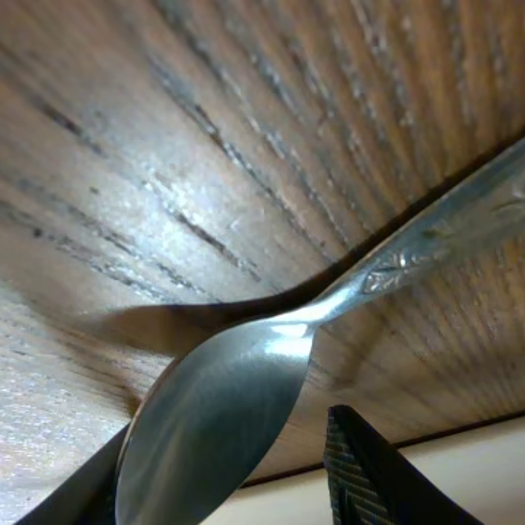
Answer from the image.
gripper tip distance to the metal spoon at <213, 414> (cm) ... 2
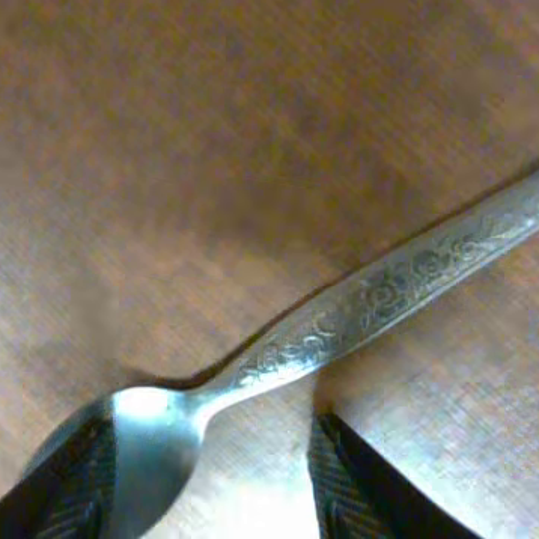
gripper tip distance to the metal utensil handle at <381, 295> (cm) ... 5
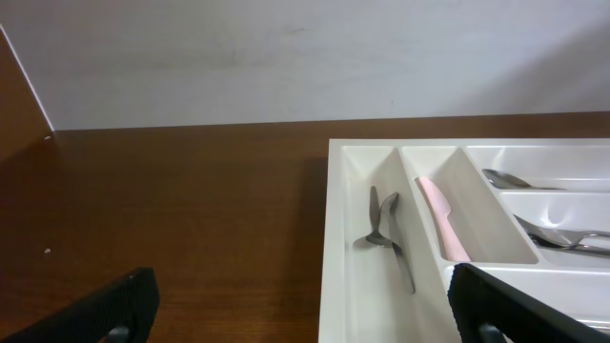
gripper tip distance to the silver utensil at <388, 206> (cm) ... 30
